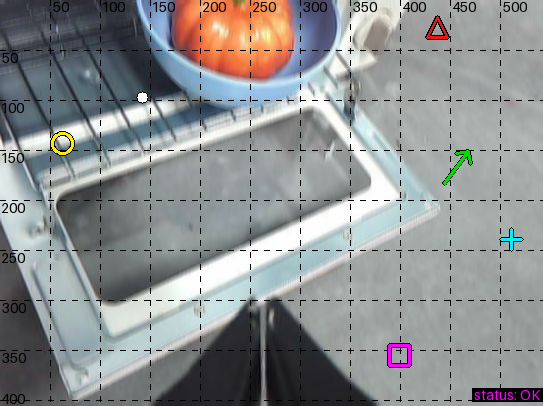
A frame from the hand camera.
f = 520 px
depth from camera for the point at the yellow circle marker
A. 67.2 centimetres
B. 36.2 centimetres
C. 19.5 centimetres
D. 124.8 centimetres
B
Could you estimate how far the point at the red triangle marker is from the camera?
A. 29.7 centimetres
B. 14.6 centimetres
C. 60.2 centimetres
C
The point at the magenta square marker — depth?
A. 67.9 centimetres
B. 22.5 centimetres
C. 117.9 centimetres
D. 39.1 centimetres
D
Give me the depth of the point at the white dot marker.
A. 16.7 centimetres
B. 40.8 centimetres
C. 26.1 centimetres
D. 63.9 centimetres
B
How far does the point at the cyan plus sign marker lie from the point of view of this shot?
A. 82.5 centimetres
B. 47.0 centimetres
B
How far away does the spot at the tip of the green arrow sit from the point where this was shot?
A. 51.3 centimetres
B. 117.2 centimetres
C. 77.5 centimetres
A
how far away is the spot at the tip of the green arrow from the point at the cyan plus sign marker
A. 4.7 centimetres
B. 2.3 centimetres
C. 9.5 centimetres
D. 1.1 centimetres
C
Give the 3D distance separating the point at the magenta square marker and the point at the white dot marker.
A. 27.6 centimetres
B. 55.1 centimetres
A
